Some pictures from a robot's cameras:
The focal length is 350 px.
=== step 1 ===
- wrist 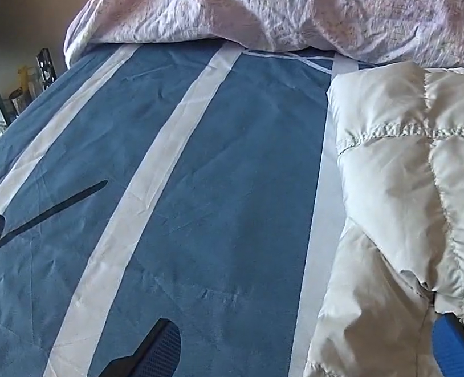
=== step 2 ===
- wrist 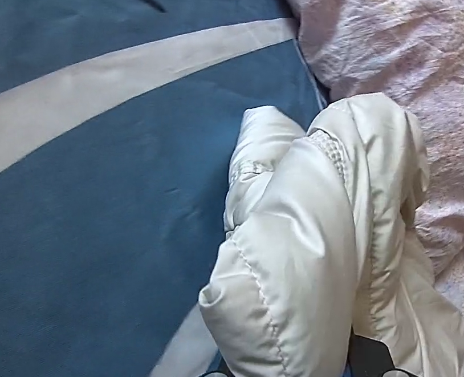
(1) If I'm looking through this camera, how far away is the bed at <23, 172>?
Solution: approximately 11.8cm
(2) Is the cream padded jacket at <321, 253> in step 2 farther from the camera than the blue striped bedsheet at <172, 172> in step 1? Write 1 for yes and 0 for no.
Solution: 0
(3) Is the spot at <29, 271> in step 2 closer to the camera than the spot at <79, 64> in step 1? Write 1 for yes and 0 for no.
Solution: 1
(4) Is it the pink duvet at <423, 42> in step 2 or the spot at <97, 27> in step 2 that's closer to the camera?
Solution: the spot at <97, 27> in step 2
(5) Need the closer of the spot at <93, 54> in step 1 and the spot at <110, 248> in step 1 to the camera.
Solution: the spot at <110, 248> in step 1
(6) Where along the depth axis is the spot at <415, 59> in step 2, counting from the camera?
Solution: approximately 35.1cm
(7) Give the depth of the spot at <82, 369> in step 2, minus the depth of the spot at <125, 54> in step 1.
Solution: -28.2cm
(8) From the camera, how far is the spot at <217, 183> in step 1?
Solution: approximately 24.0cm
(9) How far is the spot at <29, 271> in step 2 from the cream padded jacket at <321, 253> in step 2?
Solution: approximately 10.1cm
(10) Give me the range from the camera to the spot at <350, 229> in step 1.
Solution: approximately 17.5cm
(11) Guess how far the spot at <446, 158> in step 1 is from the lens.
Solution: approximately 16.7cm
